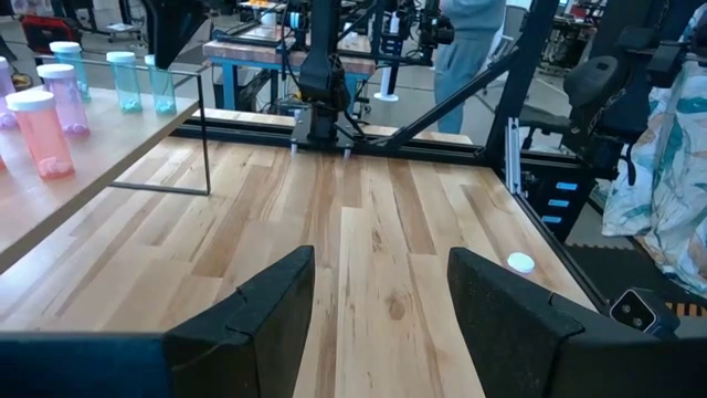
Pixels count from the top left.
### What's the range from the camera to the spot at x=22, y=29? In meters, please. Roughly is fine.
About 3.89 m.

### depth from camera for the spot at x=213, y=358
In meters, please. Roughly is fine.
Somewhere near 0.04 m.

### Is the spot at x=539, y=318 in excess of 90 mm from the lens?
no

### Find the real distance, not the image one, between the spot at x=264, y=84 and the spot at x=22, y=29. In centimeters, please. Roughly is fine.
Approximately 342 cm.

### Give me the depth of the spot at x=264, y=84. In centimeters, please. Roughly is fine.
Approximately 259 cm.

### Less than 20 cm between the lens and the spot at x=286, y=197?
no

